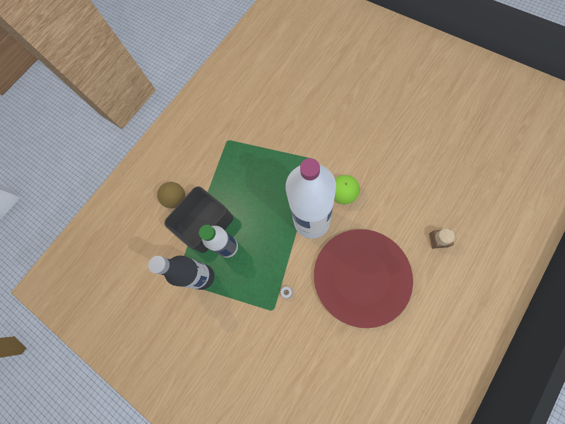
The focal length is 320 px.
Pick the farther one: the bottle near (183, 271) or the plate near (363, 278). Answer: the plate
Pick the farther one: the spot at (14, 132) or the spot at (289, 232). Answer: the spot at (14, 132)
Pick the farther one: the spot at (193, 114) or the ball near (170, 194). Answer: the spot at (193, 114)
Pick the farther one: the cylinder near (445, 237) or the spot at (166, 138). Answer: the spot at (166, 138)
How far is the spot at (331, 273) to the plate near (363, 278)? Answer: roughly 72 mm
